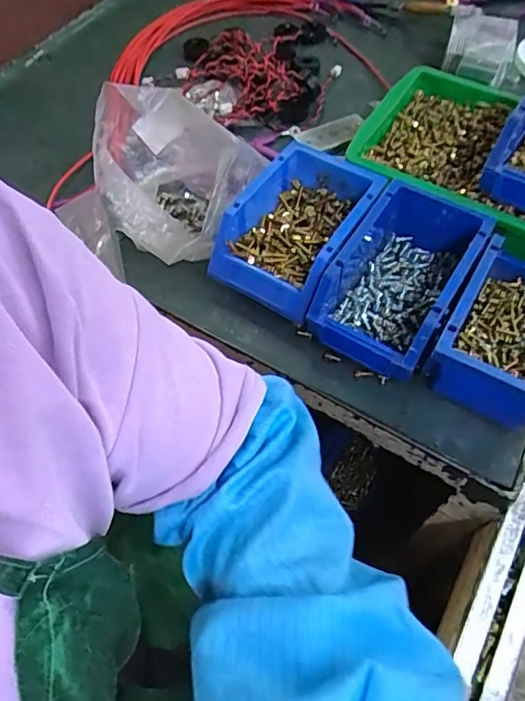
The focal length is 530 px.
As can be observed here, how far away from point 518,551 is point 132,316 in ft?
1.19

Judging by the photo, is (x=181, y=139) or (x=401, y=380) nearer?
(x=401, y=380)

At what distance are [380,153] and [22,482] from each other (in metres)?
0.50

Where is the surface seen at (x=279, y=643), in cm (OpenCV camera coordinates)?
(0.8, 12.9, 23.3)

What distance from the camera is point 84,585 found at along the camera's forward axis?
227 millimetres

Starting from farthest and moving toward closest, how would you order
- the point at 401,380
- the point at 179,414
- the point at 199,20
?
1. the point at 199,20
2. the point at 401,380
3. the point at 179,414

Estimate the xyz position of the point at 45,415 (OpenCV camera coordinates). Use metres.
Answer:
(-0.077, 0.023, 0.186)

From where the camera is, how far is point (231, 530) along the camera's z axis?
27.5cm

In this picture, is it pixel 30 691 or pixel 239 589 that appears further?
pixel 239 589

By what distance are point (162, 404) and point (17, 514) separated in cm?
7.8

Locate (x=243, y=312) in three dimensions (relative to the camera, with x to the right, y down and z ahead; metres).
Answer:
(-0.018, -0.037, 0.510)

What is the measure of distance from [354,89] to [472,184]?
0.893 ft

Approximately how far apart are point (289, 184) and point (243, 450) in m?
0.35

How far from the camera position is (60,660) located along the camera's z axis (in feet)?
0.68

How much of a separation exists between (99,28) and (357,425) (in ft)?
2.30

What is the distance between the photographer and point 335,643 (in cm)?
23.2

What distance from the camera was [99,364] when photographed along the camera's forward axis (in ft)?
0.72

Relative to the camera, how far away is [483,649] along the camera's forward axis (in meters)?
0.39

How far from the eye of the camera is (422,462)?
452 mm

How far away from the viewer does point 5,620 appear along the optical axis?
0.20 m

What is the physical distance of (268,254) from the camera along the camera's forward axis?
50.3 cm

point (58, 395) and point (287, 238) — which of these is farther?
point (287, 238)

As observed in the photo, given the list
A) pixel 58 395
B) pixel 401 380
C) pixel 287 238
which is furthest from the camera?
pixel 287 238
